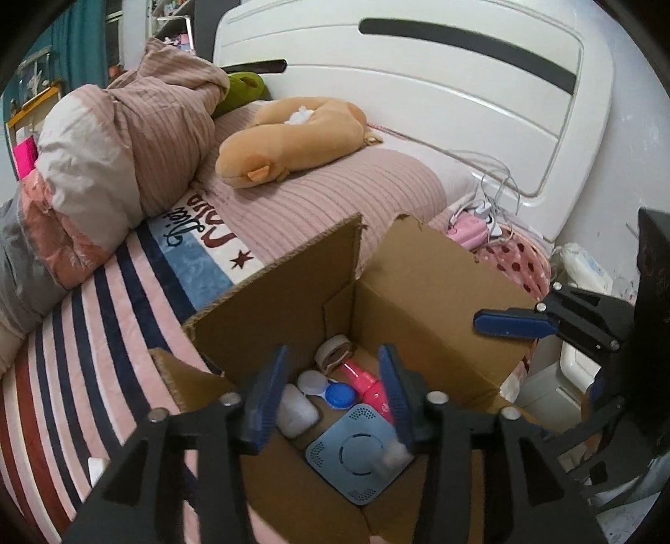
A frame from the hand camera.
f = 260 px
The distance from point (327,317) to the white earbud case at (295,412) is 9.9 cm.
Relative to the camera, the white earbud case at (295,412) sits at a depth of 22.1 cm.
The distance between the lens and the open cardboard box at (423,293) is 18.5 cm.
When point (378,470) and the tape roll at (333,354) are compared by camera distance, the farther is the tape roll at (333,354).
The distance between the lens and the red bottle at (364,379) is 24.0 cm.
